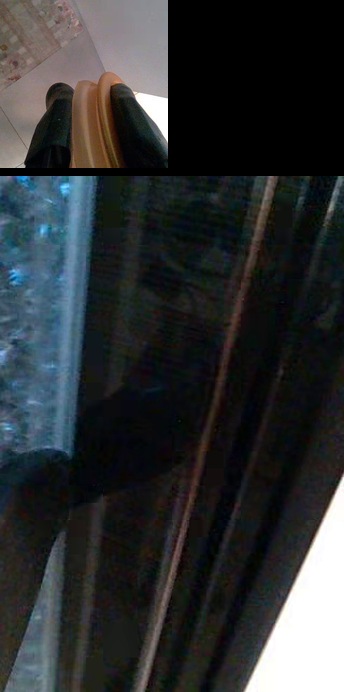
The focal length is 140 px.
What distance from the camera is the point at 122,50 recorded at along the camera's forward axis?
1.615 feet

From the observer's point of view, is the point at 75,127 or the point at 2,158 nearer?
the point at 75,127

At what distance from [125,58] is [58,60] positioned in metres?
0.291

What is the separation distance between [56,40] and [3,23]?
8.59 inches

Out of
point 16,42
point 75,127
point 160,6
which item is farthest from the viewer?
point 16,42

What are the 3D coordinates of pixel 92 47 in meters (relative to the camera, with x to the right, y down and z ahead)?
(0.042, -0.169, 0.667)

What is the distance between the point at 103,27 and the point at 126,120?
51.5 cm

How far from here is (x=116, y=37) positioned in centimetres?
48.3

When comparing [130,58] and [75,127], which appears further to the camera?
[130,58]

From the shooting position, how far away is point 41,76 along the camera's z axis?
0.628 meters

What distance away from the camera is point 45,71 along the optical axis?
2.066 feet

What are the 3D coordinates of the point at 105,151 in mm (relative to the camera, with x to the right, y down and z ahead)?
(9, 29, 61)

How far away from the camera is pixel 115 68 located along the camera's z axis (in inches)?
24.11

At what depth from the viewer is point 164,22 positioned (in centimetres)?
30.8

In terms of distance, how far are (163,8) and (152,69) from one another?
16.7cm

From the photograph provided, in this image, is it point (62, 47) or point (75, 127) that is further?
point (62, 47)

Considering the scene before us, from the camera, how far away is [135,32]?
39.5cm

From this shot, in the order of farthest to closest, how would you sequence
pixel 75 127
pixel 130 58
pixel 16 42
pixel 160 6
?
pixel 16 42 → pixel 130 58 → pixel 160 6 → pixel 75 127

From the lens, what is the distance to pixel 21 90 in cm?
61.6

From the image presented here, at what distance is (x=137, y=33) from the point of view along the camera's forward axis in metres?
0.391

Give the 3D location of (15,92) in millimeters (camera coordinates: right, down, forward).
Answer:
(-297, 36, 612)

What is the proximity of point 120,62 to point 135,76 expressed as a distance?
8.0 centimetres

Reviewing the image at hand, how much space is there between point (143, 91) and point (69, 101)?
490 mm
